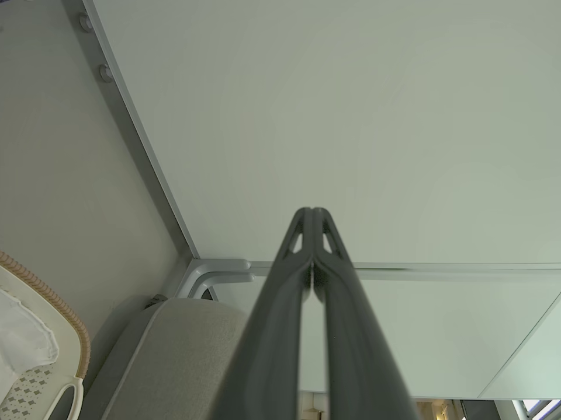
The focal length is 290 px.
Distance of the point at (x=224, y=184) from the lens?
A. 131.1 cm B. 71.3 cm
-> B
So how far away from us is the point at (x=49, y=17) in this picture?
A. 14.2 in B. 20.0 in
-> B
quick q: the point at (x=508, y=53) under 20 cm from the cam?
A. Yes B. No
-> B
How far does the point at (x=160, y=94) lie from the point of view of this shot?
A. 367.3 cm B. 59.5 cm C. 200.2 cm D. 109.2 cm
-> B
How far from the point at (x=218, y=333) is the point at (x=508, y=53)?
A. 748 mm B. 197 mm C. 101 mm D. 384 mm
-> A
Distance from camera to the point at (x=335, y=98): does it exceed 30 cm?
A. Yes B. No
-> A
